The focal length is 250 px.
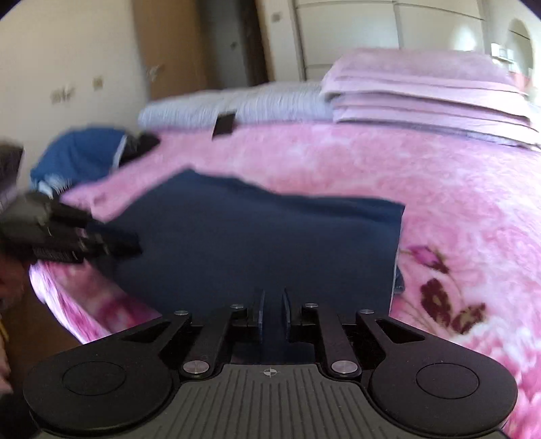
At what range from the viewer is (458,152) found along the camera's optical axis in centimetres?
49.2

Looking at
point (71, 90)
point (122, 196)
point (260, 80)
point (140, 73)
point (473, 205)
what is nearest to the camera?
point (473, 205)

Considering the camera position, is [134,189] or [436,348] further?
[134,189]

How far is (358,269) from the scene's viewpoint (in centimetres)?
19.7

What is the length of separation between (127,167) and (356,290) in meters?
0.78

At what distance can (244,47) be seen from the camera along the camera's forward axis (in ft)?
8.19

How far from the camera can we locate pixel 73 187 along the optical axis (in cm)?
61.1

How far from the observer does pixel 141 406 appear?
3.8cm

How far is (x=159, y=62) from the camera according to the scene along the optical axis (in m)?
1.66

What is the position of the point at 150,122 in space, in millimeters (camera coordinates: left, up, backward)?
(579, 526, -1083)

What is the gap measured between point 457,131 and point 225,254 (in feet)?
2.66

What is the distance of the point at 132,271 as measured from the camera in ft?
0.79

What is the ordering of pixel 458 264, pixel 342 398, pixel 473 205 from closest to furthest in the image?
1. pixel 342 398
2. pixel 458 264
3. pixel 473 205

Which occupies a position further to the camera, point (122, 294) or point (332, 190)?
point (332, 190)

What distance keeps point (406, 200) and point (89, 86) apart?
2.05 meters

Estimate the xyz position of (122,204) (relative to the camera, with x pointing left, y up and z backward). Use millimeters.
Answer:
(310, 48, -477)

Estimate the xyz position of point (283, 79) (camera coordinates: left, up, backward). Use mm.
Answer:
(-162, 1309, -1924)

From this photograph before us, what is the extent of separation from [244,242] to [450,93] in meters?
0.77

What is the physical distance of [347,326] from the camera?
0.266ft

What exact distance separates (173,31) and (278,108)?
5.838 feet

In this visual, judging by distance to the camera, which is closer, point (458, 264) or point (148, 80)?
point (458, 264)

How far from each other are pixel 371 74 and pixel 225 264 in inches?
30.46

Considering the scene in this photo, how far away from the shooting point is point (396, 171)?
0.44 meters
